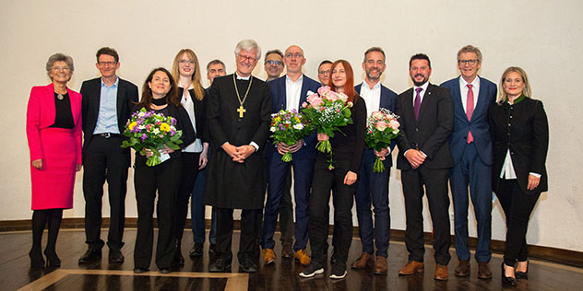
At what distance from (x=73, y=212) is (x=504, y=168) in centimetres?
560

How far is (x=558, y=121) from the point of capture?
492cm

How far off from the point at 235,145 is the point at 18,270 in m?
2.15

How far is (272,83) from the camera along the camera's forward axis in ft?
14.1

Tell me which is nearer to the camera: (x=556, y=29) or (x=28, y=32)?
(x=556, y=29)

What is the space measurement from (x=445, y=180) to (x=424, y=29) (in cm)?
282

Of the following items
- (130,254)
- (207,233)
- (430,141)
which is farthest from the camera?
(207,233)

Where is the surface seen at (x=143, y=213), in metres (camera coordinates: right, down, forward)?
(-1.24, 0.57, 3.64)

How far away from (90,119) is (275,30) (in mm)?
3134

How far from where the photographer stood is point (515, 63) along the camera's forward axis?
17.0 feet

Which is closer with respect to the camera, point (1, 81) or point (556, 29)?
point (556, 29)

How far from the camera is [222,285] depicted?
332cm

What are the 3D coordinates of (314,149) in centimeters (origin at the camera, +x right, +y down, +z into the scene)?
(21, 4, 401)

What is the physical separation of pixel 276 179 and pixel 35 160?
2157 millimetres

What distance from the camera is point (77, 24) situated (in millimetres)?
6285

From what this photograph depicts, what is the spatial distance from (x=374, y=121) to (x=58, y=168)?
2897 mm

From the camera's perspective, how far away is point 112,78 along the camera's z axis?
426cm

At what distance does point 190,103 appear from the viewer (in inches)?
163

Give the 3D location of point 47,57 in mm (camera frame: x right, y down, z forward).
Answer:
(-3482, -1257, 6191)

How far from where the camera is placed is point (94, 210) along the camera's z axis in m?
4.14

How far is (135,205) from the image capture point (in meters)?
6.38

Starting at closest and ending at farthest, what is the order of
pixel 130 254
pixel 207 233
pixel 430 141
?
pixel 430 141
pixel 130 254
pixel 207 233

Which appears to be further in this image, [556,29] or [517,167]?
[556,29]
